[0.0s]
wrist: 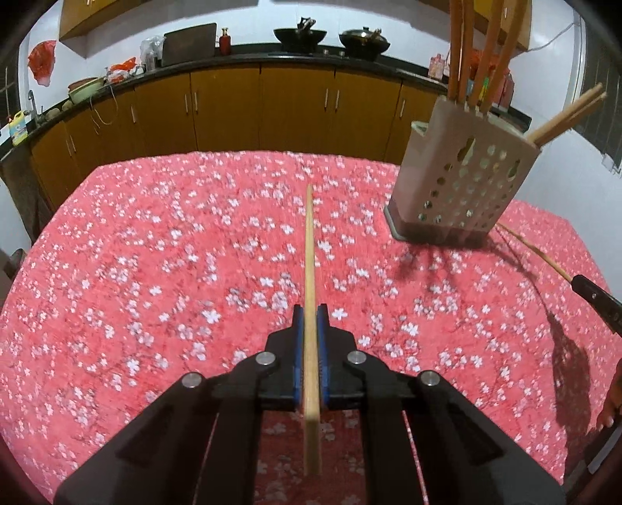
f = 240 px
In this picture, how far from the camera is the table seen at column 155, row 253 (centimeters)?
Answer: Close to 18.3 centimeters.
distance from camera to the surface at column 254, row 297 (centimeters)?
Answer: Estimated at 16.7 centimeters.
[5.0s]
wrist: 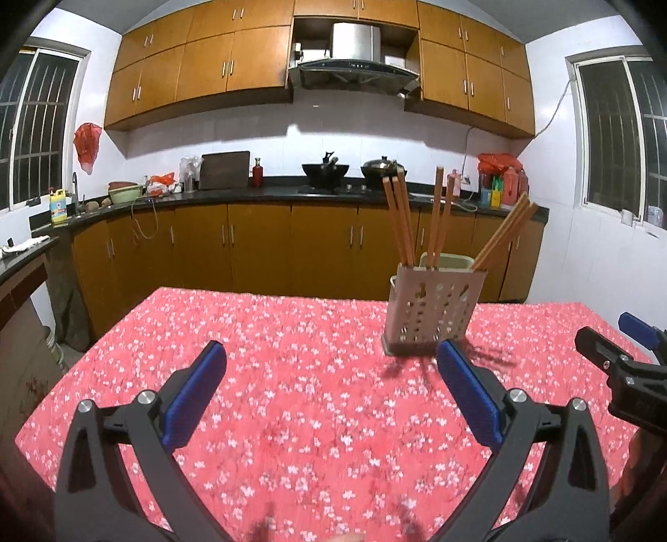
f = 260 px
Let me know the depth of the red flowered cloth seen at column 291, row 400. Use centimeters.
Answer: Roughly 27.0 centimeters.
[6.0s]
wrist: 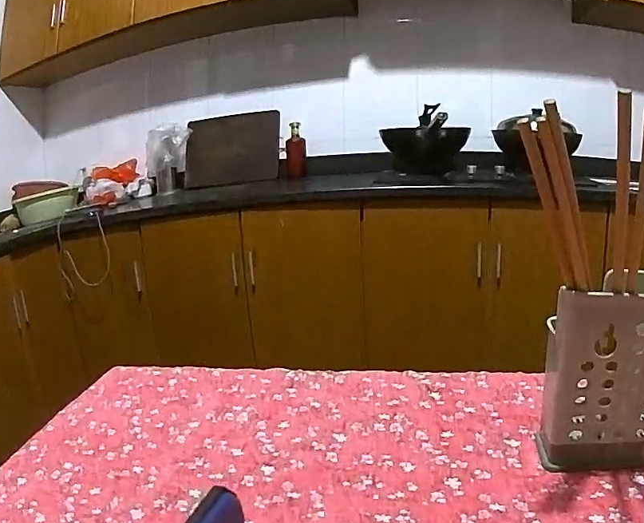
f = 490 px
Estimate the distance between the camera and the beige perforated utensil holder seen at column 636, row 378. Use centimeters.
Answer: Looks like 27.6 centimeters.
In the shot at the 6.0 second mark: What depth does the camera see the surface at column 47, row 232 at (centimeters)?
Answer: Maybe 159.2 centimeters.
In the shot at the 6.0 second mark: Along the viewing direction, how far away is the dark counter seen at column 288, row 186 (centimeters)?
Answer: I'd estimate 161.3 centimeters.
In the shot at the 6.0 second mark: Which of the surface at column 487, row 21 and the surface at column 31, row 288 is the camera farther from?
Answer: The more distant is the surface at column 487, row 21.
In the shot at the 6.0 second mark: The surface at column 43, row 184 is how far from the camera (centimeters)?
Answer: Looks like 199.3 centimeters.
